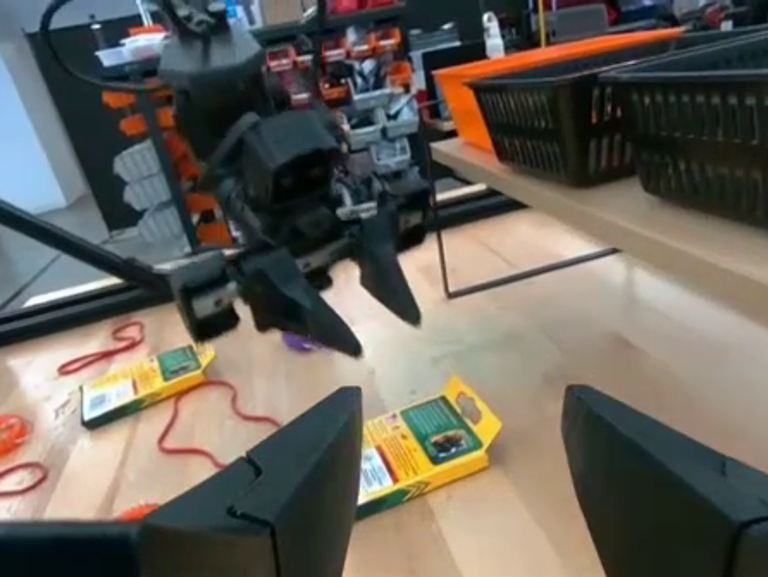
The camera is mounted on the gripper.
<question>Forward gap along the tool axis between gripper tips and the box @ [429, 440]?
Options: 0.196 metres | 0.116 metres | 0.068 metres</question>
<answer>0.196 metres</answer>
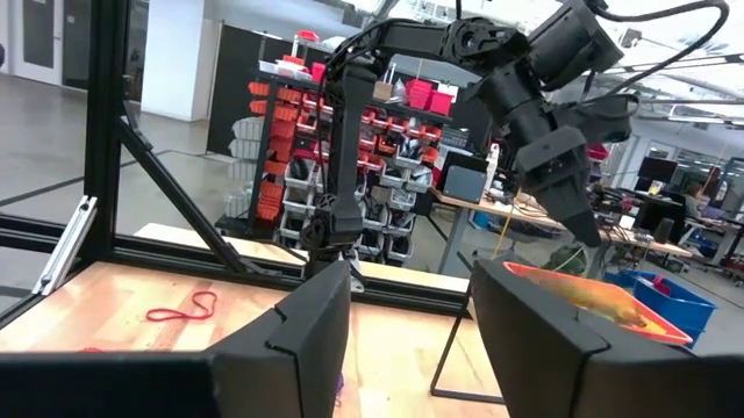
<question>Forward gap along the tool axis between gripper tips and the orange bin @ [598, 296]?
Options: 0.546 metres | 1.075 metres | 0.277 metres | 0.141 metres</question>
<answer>0.277 metres</answer>
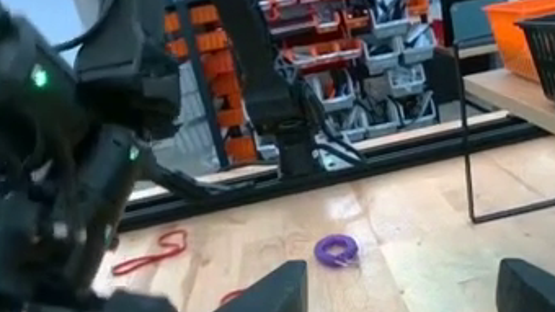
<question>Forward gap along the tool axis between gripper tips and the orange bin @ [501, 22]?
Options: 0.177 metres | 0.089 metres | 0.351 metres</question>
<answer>0.351 metres</answer>
